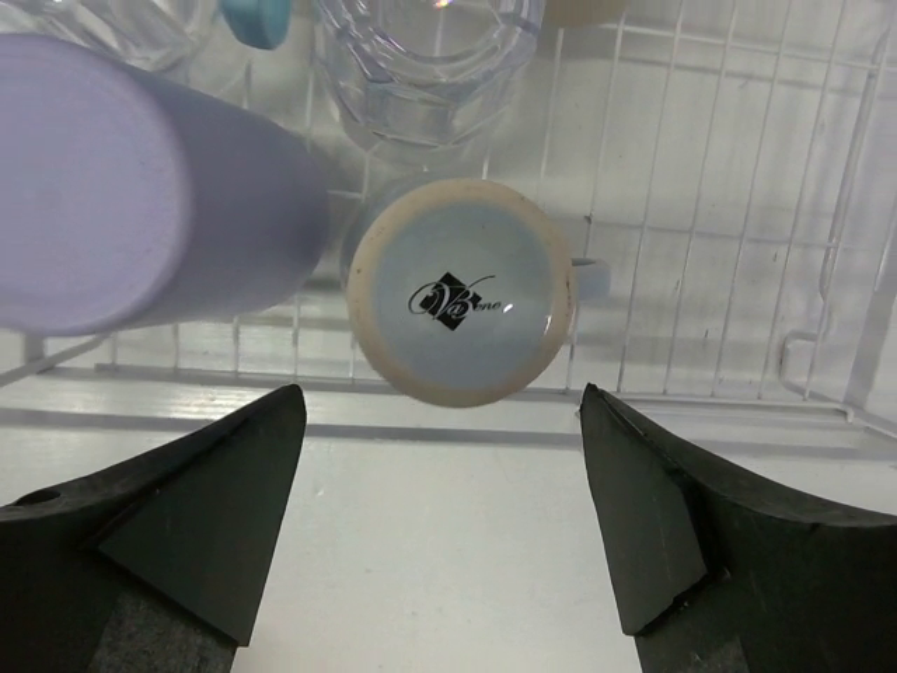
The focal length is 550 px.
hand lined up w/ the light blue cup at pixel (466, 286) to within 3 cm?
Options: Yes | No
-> Yes
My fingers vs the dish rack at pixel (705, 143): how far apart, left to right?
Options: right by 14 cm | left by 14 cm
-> right by 14 cm
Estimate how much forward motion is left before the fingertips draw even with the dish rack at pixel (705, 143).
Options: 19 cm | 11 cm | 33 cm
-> 19 cm
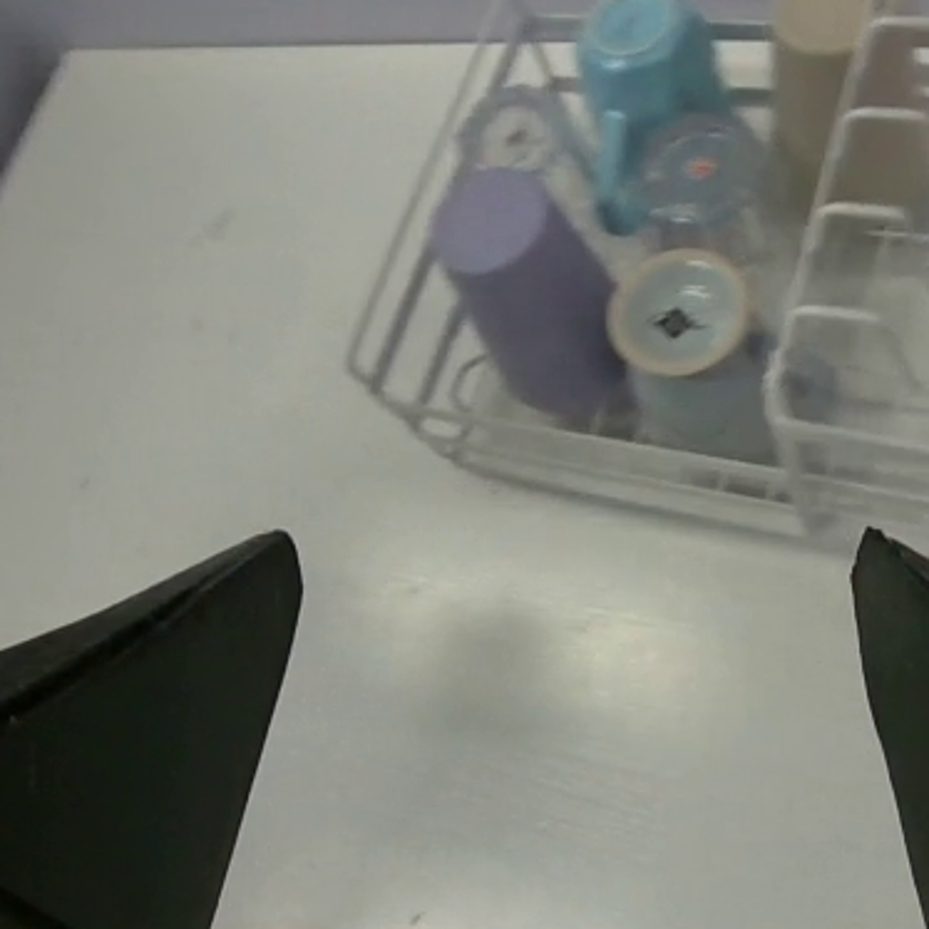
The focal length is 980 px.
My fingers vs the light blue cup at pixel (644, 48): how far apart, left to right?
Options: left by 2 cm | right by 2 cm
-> right by 2 cm
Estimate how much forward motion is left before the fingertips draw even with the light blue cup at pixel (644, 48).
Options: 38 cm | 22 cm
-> 38 cm
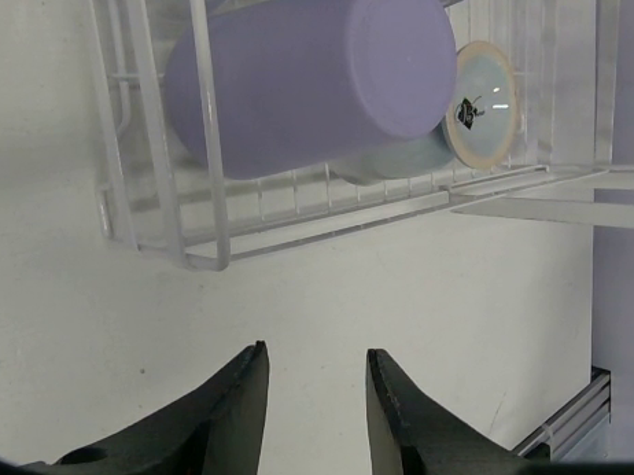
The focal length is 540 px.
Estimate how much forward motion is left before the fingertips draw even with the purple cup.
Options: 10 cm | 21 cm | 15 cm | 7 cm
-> 10 cm
